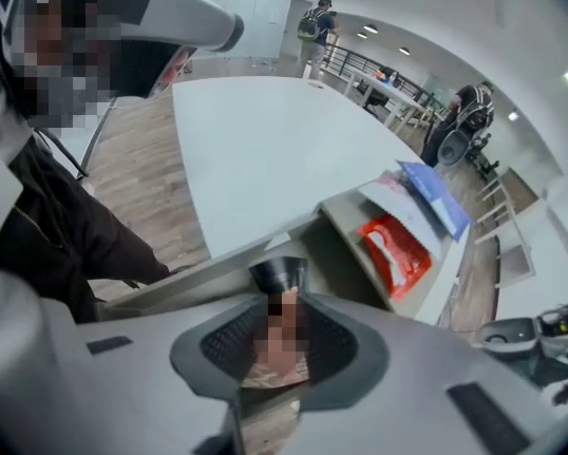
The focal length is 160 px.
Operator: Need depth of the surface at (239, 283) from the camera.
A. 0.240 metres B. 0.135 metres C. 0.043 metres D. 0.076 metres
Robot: B
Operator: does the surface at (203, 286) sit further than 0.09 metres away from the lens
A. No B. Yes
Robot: B
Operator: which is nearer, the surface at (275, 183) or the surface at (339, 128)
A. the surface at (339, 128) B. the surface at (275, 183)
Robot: B
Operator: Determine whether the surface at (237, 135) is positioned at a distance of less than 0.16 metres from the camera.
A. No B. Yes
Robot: A
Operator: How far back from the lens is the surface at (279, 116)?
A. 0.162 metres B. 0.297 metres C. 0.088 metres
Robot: B
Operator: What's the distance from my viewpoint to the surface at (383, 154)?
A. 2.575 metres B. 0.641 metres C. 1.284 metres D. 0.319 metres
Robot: D
